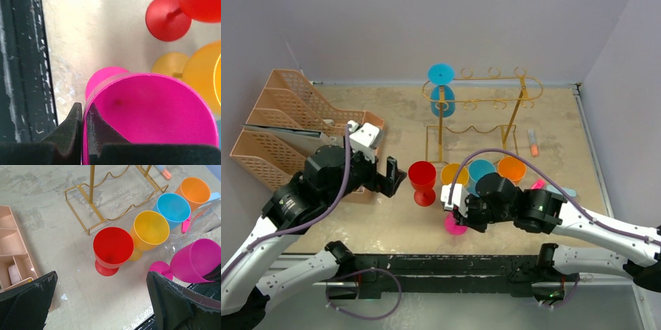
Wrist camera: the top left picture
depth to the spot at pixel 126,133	6.6 inches
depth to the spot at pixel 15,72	11.9 inches
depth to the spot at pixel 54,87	12.5 inches
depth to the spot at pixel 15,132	11.9 inches
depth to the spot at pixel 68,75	12.6 inches
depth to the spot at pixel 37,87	12.2 inches
